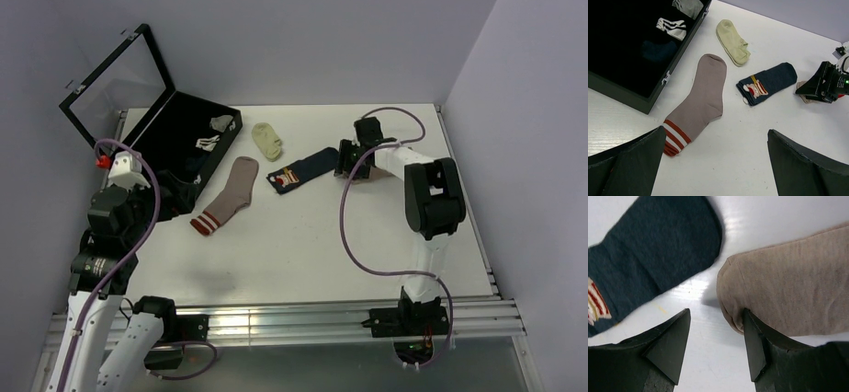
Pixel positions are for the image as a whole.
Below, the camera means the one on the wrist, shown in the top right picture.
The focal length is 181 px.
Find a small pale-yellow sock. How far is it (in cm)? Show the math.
Location: (733, 36)
Opposite edges: (719, 22), (746, 62)
Size in the image = √((746 - 719)² + (62 - 22)²) = 48 px
Actual size ≈ 14.7 cm
Distance = focal length · actual size / size in the image = 181 · 14.7 / 48 = 55.4 cm
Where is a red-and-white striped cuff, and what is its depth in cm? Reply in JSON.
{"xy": [677, 135], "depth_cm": 39.3}
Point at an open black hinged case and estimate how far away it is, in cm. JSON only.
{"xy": [617, 59], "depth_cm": 36.0}
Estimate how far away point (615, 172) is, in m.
0.081
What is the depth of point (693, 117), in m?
0.422
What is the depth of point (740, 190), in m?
0.419
